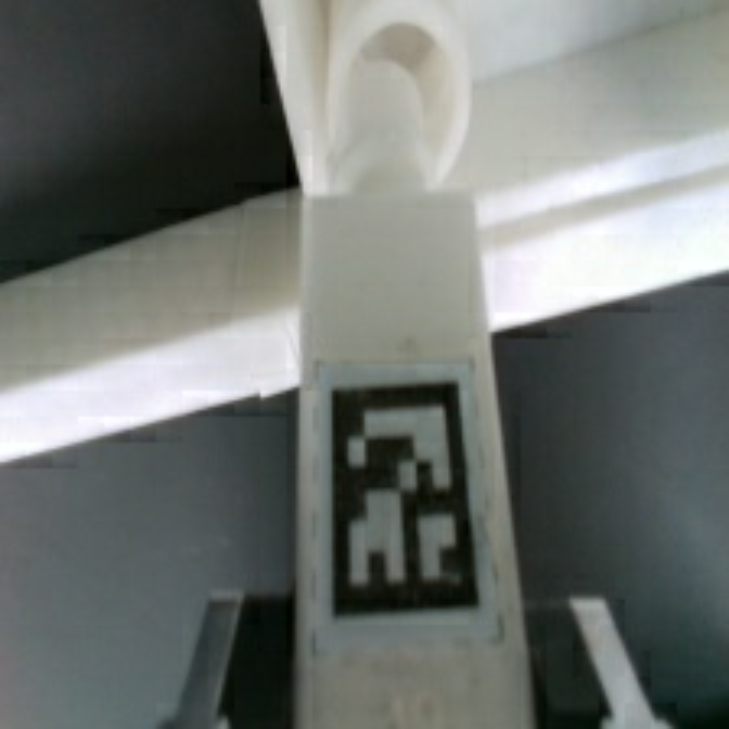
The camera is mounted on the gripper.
[INFO] the spot at pixel 629,297/the spot at pixel 209,297 closer to camera: the spot at pixel 209,297
[INFO] shallower of the spot at pixel 112,275 and the spot at pixel 649,109: the spot at pixel 649,109
[INFO] line length the spot at pixel 112,275 to the spot at pixel 209,297: 4 cm
[INFO] range to the spot at pixel 66,161: 16 cm
[INFO] the spot at pixel 216,141 z-depth: 16 cm
